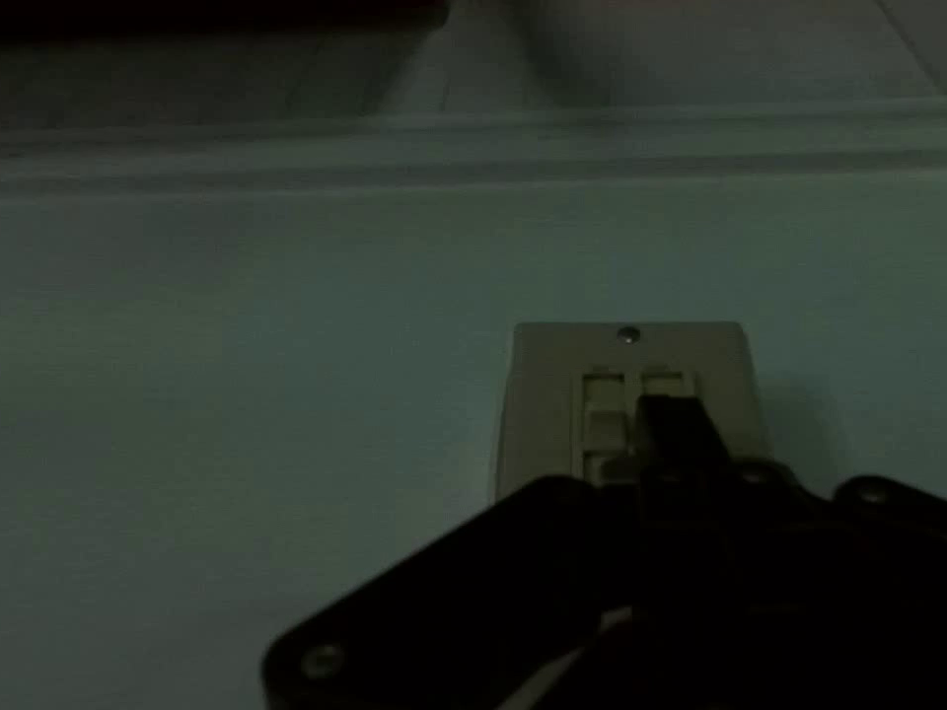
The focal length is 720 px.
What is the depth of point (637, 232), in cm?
30.8
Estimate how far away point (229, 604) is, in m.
0.206
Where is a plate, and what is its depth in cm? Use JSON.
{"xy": [546, 413], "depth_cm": 18.4}
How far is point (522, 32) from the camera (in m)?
0.435
